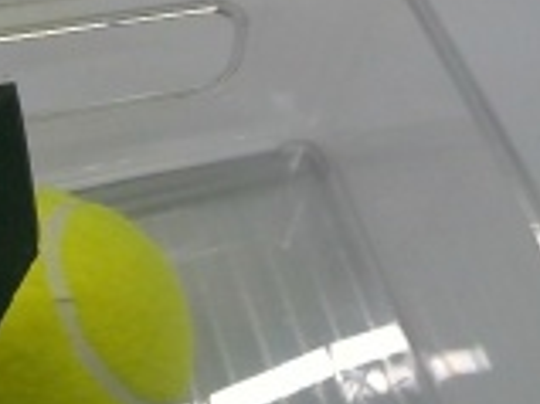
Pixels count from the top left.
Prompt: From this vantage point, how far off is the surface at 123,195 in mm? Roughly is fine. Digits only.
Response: 212

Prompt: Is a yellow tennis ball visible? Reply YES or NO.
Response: YES

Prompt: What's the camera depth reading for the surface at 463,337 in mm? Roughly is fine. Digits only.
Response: 205

